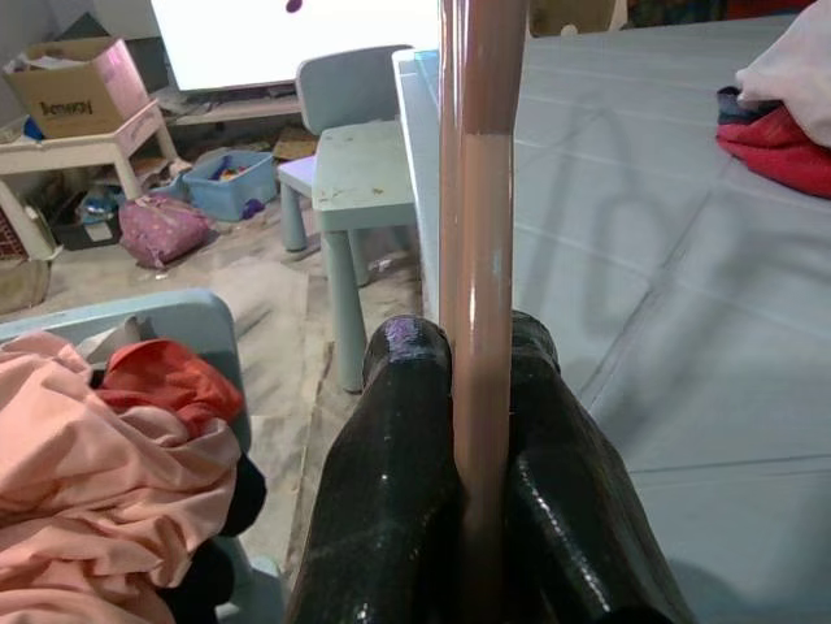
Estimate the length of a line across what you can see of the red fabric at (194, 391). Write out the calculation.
Real span ≈ 9.6 cm
Edge pixels: (108, 365), (241, 406)
Span in pixels = √((241 - 108)² + (406 - 365)²) = 139 px
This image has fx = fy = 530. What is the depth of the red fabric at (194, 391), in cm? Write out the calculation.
Depth = focal length · real span / span in pixels = 530 · 9.6 / 139 = 36.6 cm
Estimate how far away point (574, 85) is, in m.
0.47
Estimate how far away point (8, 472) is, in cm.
25.3
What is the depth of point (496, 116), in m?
0.07
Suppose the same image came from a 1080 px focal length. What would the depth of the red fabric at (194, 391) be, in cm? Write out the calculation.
Depth = focal length · real span / span in pixels = 1080 · 9.6 / 139 = 74.6 cm
